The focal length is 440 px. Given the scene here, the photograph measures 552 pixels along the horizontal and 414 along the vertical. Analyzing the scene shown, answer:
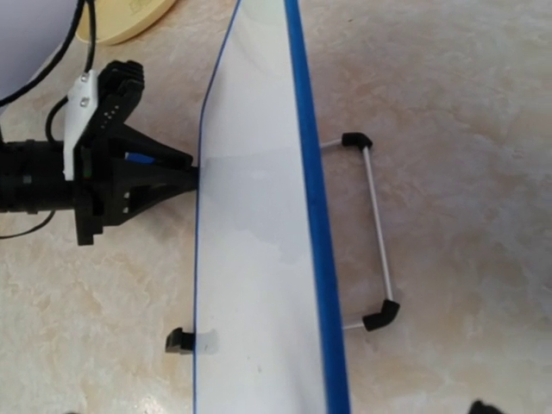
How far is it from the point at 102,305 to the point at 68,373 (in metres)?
0.071

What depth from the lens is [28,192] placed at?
11.99 inches

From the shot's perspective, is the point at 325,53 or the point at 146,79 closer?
the point at 325,53

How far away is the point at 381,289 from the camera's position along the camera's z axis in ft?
0.960

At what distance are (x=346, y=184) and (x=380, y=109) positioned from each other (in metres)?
0.073

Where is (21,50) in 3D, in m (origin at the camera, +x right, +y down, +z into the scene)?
(-0.429, -0.270, 0.670)

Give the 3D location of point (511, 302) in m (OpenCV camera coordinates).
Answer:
(0.151, 0.060, 0.254)

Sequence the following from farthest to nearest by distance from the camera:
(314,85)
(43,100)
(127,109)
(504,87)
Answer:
(43,100)
(314,85)
(504,87)
(127,109)

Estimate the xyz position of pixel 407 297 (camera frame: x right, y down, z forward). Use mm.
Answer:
(90, 60, 283)

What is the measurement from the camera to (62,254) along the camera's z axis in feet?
1.427

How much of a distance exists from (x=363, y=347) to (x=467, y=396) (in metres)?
0.073

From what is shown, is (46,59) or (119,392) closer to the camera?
(119,392)

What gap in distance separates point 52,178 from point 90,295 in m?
0.135

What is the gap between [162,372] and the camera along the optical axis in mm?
331

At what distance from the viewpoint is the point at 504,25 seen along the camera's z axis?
34.2cm

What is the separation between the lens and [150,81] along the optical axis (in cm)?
50.2

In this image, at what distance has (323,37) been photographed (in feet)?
1.376

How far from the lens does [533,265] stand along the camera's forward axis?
0.258 metres

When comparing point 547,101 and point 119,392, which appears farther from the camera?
point 119,392

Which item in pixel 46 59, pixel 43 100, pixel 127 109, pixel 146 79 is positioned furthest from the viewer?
pixel 46 59

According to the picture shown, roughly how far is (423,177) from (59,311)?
0.357m

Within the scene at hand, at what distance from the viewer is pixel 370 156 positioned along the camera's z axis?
1.118ft

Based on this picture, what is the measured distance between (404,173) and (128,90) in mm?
205
